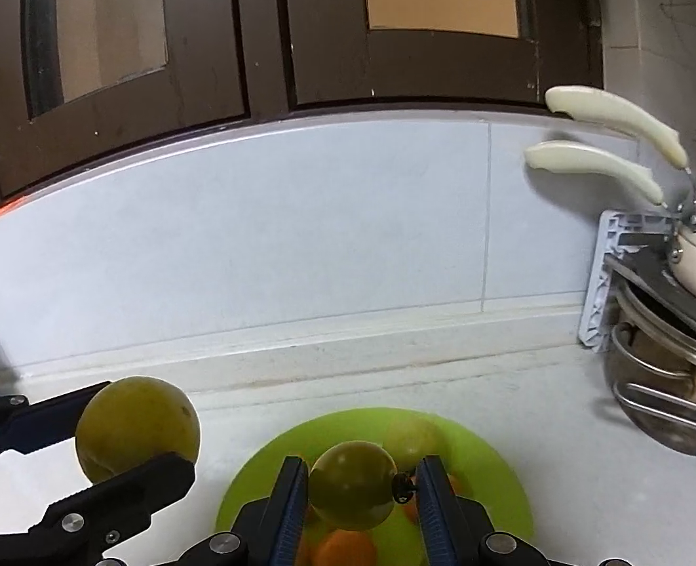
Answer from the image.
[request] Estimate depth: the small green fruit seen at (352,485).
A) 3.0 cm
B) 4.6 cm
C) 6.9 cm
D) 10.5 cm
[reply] D) 10.5 cm
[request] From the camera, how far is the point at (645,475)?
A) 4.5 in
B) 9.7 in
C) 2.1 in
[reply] B) 9.7 in
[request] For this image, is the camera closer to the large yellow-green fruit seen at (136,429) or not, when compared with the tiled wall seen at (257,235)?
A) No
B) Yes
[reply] B) Yes
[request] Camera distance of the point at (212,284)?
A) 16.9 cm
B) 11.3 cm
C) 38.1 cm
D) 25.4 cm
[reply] C) 38.1 cm
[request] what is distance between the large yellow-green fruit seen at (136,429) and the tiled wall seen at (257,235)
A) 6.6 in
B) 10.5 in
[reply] B) 10.5 in
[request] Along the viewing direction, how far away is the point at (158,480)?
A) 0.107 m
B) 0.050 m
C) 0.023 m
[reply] A) 0.107 m
